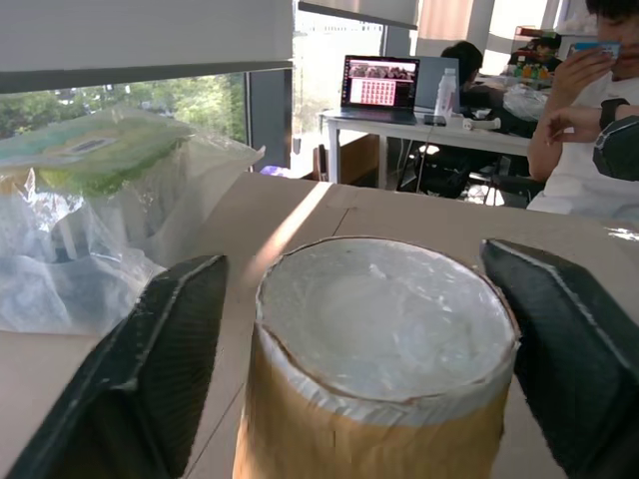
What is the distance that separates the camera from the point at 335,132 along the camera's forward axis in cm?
143.9

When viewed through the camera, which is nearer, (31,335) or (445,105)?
(31,335)

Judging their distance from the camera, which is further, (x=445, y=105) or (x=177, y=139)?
(x=445, y=105)

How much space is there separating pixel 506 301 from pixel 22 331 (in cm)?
35.1

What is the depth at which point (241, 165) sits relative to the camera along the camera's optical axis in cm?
50.6

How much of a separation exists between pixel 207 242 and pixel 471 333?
411mm

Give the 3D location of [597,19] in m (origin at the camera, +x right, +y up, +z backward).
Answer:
(0.616, 0.494, -0.872)

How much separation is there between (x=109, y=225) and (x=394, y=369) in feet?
0.894

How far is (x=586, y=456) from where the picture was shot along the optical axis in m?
0.062

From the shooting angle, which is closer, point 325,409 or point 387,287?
point 325,409

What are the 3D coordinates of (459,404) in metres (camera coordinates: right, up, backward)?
(0.022, -0.026, -0.062)

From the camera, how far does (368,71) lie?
4.766 feet

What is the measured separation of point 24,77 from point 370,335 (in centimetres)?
67.0

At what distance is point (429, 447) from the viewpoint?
2.43 inches

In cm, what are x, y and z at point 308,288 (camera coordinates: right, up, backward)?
(-0.3, -1.0, -8.5)

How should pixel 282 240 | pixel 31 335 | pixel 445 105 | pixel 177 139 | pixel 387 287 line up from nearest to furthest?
1. pixel 387 287
2. pixel 31 335
3. pixel 177 139
4. pixel 282 240
5. pixel 445 105

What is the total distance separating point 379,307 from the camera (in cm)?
8.2

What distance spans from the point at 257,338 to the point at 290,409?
0.014m

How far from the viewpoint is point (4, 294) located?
0.938ft

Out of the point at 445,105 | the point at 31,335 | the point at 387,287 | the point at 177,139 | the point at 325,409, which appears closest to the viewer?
the point at 325,409

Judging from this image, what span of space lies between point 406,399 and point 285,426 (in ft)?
0.073

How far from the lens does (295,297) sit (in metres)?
0.082

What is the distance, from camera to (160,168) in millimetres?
345
